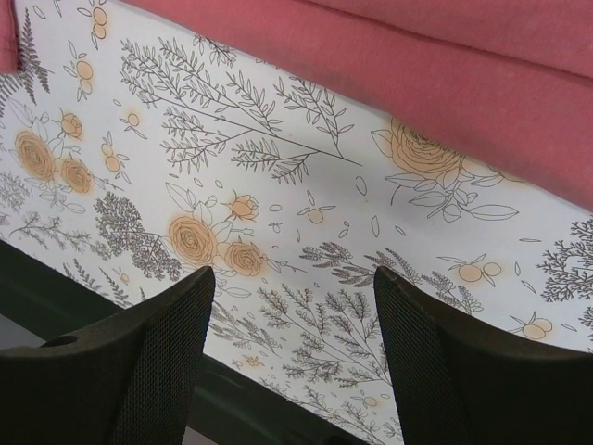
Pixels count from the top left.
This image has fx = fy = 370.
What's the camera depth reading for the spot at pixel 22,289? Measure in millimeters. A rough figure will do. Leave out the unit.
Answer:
378
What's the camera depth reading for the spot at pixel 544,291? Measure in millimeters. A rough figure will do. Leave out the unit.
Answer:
184
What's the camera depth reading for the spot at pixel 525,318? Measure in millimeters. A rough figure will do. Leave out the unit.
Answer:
193
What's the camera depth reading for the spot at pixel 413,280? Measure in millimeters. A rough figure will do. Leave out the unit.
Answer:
208
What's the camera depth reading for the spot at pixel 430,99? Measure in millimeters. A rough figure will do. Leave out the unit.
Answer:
156
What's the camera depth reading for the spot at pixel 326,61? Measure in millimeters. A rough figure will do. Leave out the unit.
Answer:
167
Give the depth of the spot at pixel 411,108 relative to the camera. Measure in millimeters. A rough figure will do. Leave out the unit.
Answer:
160
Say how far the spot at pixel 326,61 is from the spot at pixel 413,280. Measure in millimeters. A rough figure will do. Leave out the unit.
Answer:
126
